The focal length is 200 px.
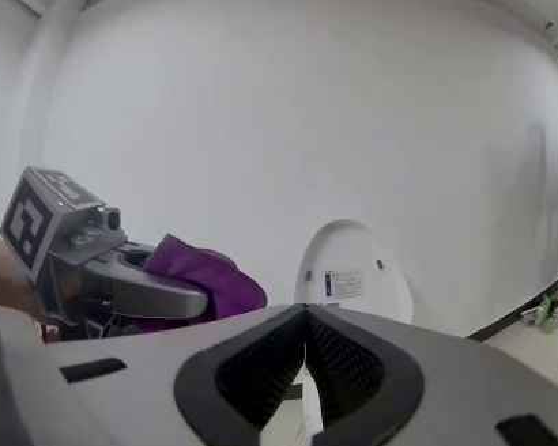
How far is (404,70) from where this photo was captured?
767 millimetres

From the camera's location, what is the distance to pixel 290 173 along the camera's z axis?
82.8cm

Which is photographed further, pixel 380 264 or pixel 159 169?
pixel 159 169

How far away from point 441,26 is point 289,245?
1668mm

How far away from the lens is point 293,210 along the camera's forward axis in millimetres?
842

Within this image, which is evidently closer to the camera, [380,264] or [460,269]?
[380,264]

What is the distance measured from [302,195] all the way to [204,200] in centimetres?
40.7

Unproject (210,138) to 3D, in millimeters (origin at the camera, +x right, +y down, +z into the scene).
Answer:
(-300, -353, 818)

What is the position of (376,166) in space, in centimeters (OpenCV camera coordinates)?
(43.2, -24.7, 82.5)

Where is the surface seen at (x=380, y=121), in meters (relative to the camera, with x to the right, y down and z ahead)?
(0.465, -0.467, 0.804)

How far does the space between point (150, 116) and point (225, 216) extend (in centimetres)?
58.9

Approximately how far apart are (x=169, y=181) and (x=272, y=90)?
0.600m

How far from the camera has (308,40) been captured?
76.5cm

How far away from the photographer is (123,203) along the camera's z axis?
0.841 m

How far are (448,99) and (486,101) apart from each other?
371mm

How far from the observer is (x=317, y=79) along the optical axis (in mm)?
789

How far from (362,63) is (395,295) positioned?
1.072 meters

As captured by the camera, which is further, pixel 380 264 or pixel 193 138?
pixel 193 138

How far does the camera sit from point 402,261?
2.850 feet

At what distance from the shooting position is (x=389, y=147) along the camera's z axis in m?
0.816

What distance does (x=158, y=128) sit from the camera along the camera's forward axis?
2.662 feet
